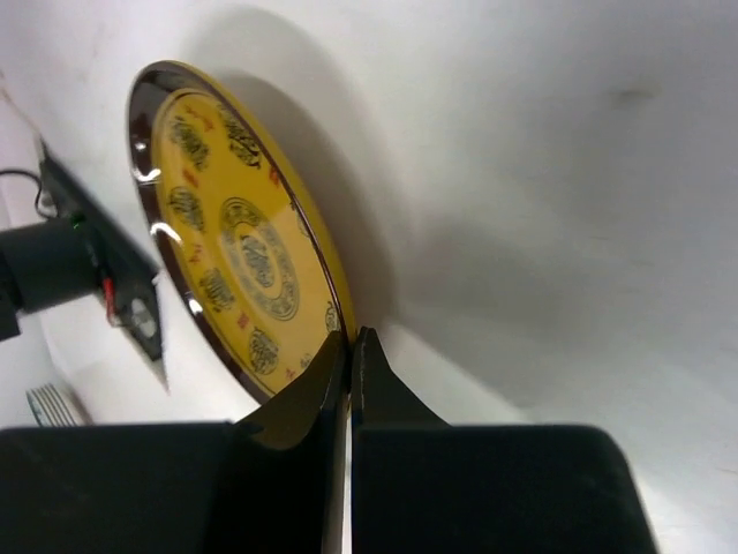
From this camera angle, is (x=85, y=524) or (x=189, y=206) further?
(x=189, y=206)

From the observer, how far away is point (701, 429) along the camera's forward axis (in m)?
0.10

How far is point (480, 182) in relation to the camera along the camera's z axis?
114 mm

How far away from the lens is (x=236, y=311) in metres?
0.22

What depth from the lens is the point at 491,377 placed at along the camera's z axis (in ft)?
0.44

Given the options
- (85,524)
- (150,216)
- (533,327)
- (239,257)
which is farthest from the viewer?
(150,216)

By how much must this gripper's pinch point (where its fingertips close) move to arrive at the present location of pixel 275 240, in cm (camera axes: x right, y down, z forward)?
(-3.1, -3.4, 2.4)

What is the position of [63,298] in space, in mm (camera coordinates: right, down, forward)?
(-223, 13, 327)

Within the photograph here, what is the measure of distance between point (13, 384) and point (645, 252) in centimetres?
89.8

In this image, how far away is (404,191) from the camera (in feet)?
0.43

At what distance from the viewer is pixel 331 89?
13.7 centimetres

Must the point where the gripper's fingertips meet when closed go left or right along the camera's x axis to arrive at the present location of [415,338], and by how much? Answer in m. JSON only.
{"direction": "right", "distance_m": 0.020}

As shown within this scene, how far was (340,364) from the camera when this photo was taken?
0.11 m

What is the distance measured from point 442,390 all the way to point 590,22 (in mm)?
108

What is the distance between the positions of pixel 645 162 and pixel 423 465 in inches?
3.32

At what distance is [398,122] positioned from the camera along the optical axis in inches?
4.92

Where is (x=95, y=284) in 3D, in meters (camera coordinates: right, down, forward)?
(-0.206, 0.003, 0.337)

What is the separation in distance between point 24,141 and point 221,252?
1.120ft

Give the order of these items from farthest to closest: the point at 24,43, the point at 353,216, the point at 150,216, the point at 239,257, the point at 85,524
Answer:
the point at 24,43 → the point at 150,216 → the point at 239,257 → the point at 353,216 → the point at 85,524

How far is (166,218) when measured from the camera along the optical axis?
0.22 meters

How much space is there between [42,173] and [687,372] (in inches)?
18.44

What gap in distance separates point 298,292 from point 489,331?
0.08 metres

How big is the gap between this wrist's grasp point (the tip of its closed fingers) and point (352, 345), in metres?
0.02

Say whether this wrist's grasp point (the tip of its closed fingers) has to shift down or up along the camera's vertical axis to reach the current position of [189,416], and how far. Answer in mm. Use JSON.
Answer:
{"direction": "down", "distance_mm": 86}

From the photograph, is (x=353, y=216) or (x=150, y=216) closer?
(x=353, y=216)

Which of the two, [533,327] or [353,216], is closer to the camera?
[533,327]

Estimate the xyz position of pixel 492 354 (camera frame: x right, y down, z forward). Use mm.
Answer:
(35, 21, 131)
